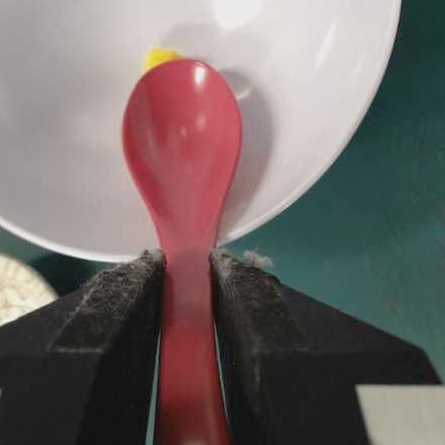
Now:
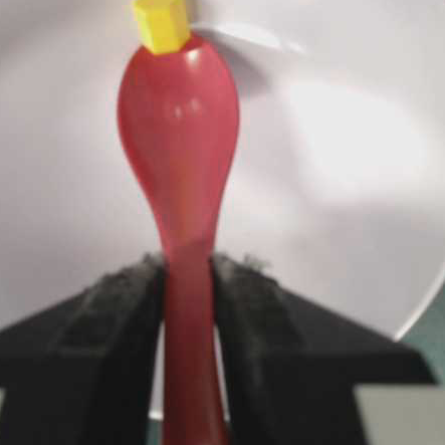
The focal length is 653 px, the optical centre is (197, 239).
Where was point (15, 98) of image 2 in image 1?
out of view
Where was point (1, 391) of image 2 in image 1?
on the gripper
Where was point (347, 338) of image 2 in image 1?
on the gripper
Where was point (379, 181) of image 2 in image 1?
[325, 30]
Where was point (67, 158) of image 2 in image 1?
[31, 25]
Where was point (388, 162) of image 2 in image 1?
[333, 9]
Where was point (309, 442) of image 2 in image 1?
on the gripper
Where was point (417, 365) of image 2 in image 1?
on the gripper
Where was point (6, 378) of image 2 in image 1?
on the gripper
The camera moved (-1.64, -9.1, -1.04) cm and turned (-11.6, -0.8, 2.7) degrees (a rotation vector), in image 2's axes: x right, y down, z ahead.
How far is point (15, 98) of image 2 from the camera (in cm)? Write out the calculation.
In image 1: out of view, so can't triangulate
Depth by eye ≈ 20.9 cm
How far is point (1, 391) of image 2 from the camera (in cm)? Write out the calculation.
In image 1: it moves with the camera, so can't triangulate
Depth by eye ≈ 7.8 cm
